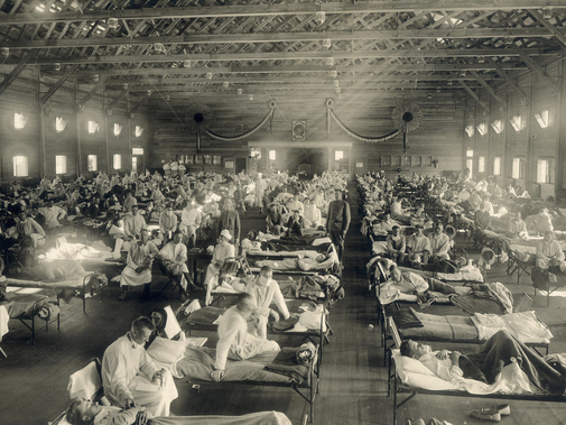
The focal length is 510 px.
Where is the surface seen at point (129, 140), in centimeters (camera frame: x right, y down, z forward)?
(-966, -450, 3207)

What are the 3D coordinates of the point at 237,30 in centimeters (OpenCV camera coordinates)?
(-179, -703, 1992)

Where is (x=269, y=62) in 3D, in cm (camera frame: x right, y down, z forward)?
(-75, -824, 2826)

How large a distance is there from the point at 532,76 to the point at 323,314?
19711 millimetres

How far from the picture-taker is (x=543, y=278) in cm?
836

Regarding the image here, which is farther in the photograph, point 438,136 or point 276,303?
point 438,136

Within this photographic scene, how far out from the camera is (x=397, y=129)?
31787mm

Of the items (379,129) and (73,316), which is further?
(379,129)

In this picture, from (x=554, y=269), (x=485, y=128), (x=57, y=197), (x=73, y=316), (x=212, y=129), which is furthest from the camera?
(x=212, y=129)

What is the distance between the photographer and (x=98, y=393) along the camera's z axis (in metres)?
4.08

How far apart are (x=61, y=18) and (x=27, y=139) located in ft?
34.3

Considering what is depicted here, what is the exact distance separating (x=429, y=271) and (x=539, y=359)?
408 centimetres

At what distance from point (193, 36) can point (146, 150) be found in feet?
63.6

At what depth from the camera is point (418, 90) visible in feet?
105

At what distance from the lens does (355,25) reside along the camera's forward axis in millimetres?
21571

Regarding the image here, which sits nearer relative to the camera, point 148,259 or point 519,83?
point 148,259

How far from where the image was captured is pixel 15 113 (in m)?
20.9

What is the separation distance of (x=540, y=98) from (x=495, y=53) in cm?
350

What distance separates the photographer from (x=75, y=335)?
6.84 m

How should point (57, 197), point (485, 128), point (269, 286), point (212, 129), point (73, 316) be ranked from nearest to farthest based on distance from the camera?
point (269, 286) < point (73, 316) < point (57, 197) < point (485, 128) < point (212, 129)

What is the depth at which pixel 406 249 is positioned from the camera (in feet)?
33.0

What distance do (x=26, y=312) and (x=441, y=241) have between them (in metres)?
7.22

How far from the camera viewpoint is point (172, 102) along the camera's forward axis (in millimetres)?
33603
